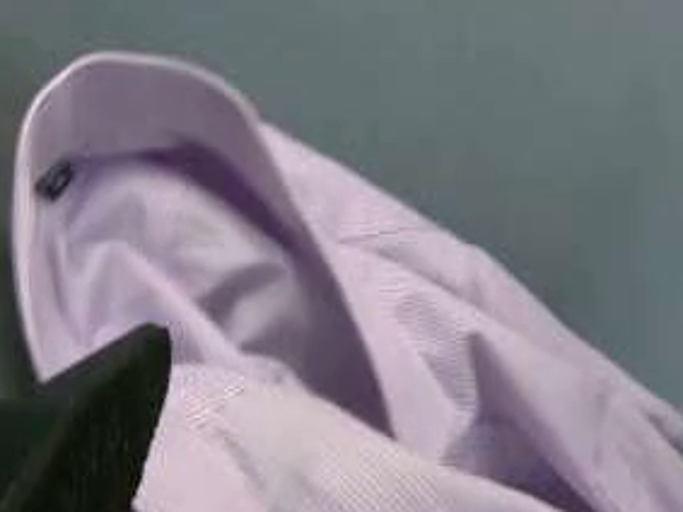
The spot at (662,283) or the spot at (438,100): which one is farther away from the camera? the spot at (662,283)
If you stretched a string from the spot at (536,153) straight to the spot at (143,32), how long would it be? ~295 millimetres
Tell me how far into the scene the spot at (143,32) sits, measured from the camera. ~511 millimetres
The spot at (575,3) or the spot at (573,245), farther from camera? the spot at (573,245)
